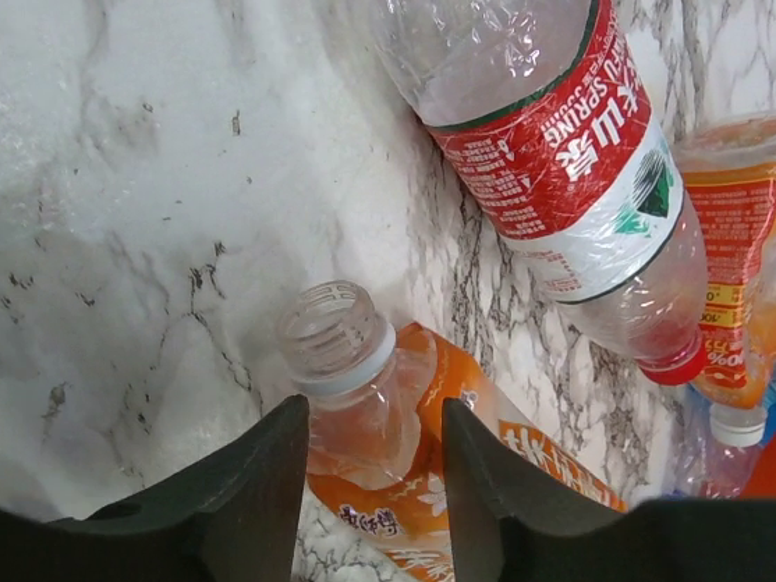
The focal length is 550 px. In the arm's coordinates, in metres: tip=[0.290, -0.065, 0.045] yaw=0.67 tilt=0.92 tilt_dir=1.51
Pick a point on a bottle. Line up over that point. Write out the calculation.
Bottle: pixel (525, 89)
Going straight down, the gripper lands at: (366, 406)
Offset right in the image ≈ 0.040 m
Offset up in the image ≈ 0.084 m
Image right, in the arm's axes = (cos(yaw), sin(yaw)) = (cos(0.67), sin(0.67)) = (0.784, 0.621)
Image up, in the arm's axes = (-sin(yaw), cos(yaw)) = (-0.621, 0.784)
Move = offset right × image right + offset up × image up = 0.040 × (0.784, 0.621) + 0.084 × (-0.621, 0.784) = (-0.021, 0.091) m
Target = tip + move = (0.290, -0.065) + (-0.021, 0.091) = (0.269, 0.026) m
Distance to move = √((-0.021)² + 0.091²) = 0.093 m
Already lined up (within 0.02 m)? 0.093 ≥ 0.02, so no
